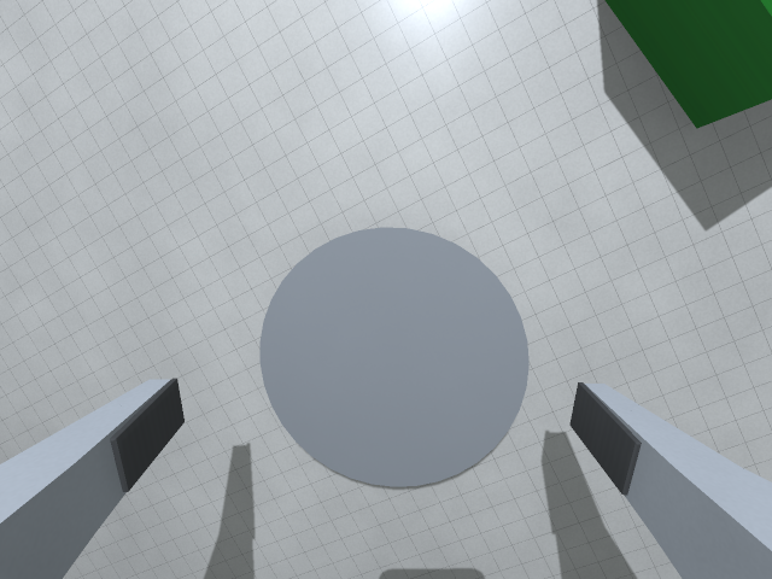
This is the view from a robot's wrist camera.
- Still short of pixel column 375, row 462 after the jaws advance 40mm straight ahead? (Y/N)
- N
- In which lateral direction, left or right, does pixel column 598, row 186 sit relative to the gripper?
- Right
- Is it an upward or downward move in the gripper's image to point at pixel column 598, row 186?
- Up
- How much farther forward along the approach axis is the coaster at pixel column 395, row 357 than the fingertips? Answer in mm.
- 32mm
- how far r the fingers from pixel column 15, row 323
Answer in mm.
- 156mm
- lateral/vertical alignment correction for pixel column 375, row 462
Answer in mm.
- 2mm to the left, 44mm down
